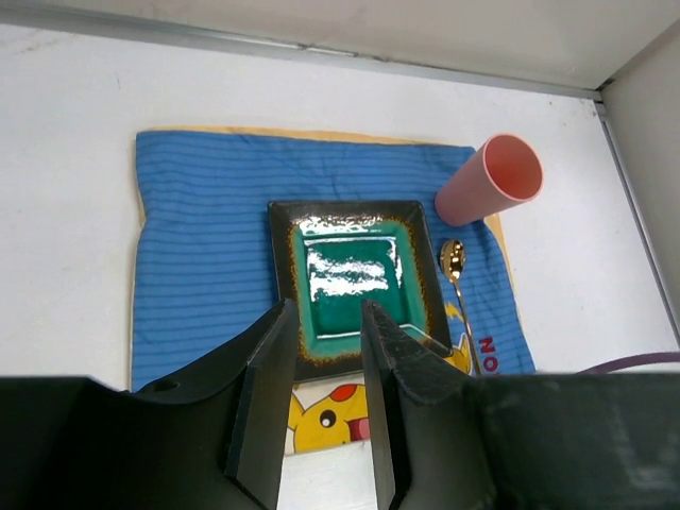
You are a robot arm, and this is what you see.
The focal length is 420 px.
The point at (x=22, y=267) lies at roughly 40.3 cm from the camera.
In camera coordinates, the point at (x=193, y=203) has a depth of 46.7 cm.
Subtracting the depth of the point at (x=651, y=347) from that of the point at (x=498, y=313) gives -8.4 cm.
